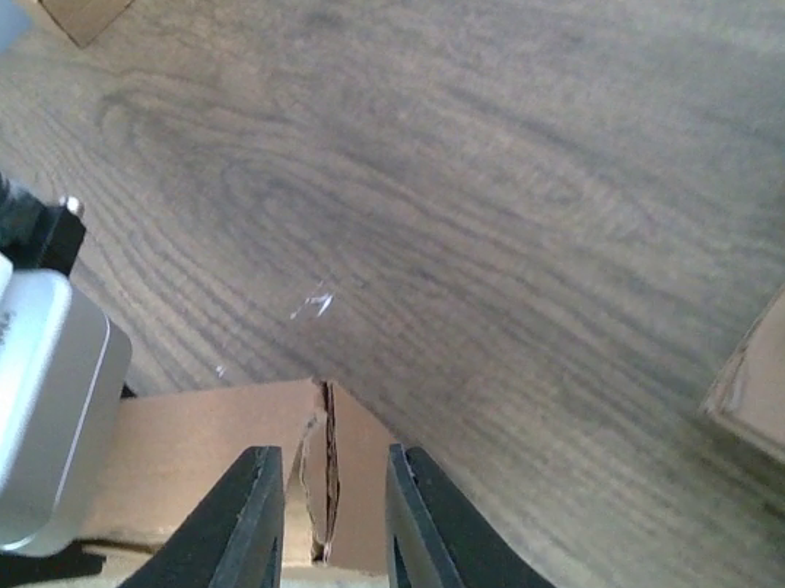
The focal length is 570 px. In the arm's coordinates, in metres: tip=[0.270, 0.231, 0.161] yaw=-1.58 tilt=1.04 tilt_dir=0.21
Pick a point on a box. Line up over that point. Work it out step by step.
Box: at (175, 442)
Going straight down, the gripper lands at: (465, 566)
Error right in the image ≈ -0.062 m
Error up in the image ≈ 0.022 m
Image right, in the arm's axes = (cos(yaw), sin(yaw)) = (cos(-1.58), sin(-1.58)) = (-0.009, -1.000)
Image up, in the arm's axes = (-sin(yaw), cos(yaw)) = (1.000, -0.009)
Move = error right × image right + error up × image up = -0.062 × (-0.009, -1.000) + 0.022 × (1.000, -0.009) = (0.023, 0.062) m
Target = tip + move = (0.270, 0.231) + (0.023, 0.062) = (0.293, 0.293) m
Length of the move = √(0.023² + 0.062²) = 0.066 m
Already lined up (within 0.02 m)? 0.066 ≥ 0.02, so no
